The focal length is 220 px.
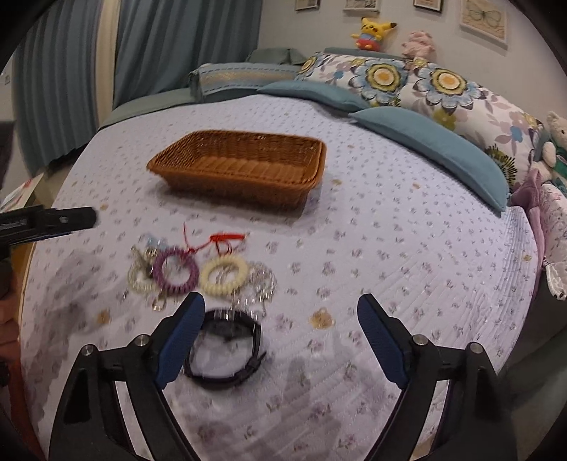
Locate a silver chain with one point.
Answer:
(262,283)

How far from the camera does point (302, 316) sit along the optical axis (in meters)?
0.196

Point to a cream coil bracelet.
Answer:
(224, 275)

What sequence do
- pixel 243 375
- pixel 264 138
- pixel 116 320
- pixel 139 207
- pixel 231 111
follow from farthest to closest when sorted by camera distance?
pixel 231 111
pixel 264 138
pixel 139 207
pixel 116 320
pixel 243 375

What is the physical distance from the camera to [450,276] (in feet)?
0.788

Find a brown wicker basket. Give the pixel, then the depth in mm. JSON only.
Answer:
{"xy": [245, 166], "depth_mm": 400}

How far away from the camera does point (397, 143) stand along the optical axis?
61.5 centimetres

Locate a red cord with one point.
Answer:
(226, 238)

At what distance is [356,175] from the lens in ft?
1.533

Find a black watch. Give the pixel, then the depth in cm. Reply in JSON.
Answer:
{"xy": [226, 350], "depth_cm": 16.4}

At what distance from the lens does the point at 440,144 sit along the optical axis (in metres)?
0.503

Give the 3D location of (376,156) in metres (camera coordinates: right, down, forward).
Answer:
(0.258, -0.217, 0.528)

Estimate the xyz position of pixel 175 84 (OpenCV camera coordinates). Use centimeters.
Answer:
(-111.5, -158.0, 166.4)

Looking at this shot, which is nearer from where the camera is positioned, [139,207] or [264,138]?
[139,207]

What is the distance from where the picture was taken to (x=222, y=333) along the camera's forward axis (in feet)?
0.548

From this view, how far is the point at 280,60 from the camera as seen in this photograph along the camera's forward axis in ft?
4.653

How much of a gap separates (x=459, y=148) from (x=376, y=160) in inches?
12.50

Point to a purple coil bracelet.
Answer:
(175,272)

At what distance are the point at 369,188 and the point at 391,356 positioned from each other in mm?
409

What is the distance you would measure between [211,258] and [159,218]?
0.119m

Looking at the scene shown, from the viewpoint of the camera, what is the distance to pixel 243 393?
0.450ft

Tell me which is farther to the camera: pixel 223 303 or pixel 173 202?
pixel 173 202

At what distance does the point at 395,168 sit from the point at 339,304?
439 mm
